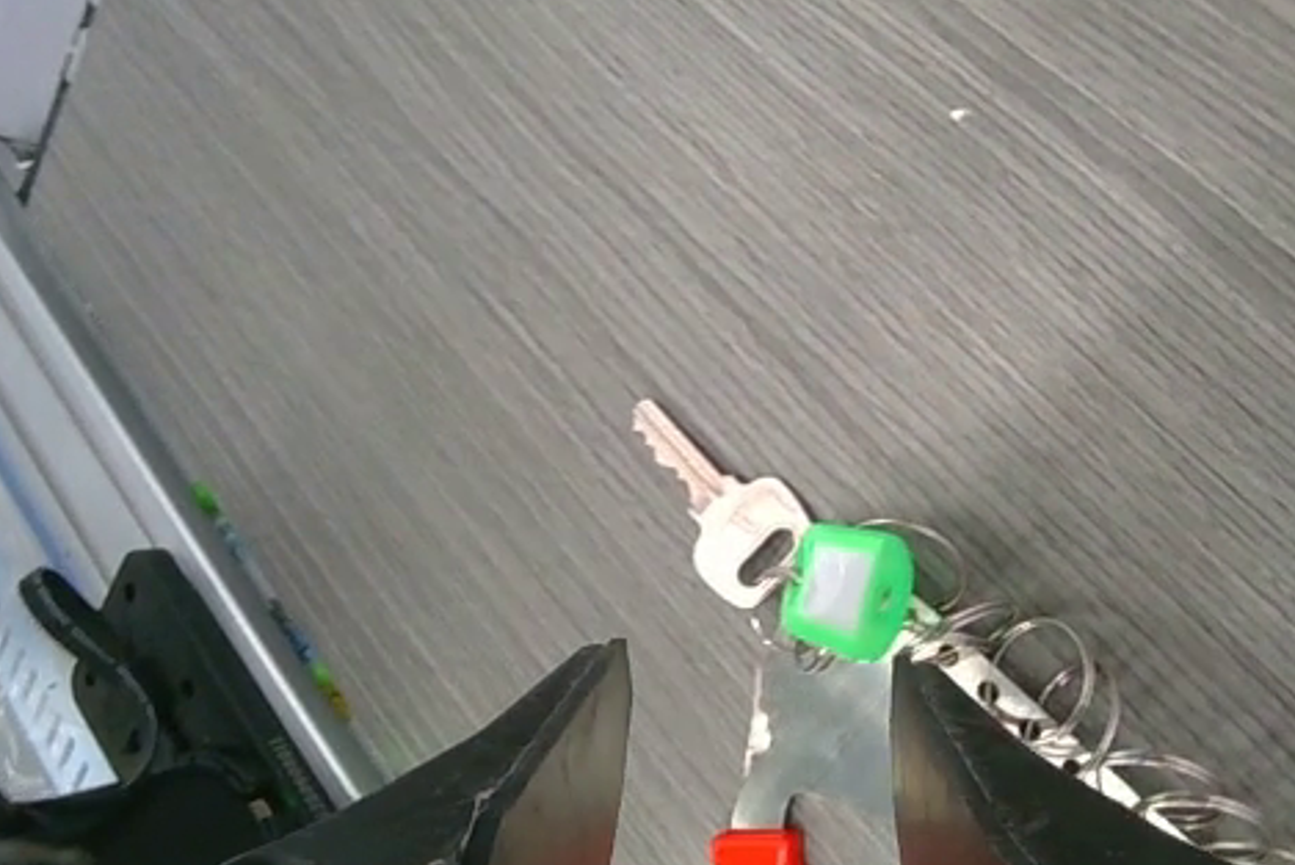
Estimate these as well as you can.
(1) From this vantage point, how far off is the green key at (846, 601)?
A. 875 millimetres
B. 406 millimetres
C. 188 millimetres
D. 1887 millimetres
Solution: C
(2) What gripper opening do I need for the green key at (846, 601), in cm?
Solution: 2.1 centimetres
